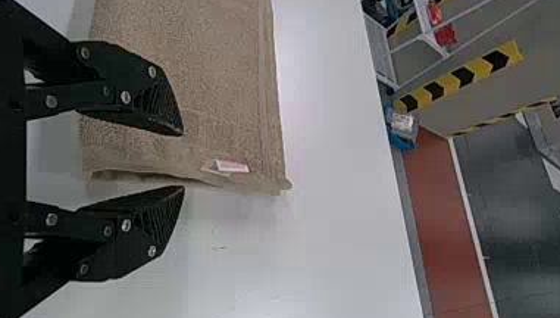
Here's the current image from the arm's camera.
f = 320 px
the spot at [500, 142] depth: 3.89 metres
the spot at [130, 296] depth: 0.20 metres
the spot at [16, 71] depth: 0.10 metres
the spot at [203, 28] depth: 0.31 metres
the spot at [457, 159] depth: 2.79 metres
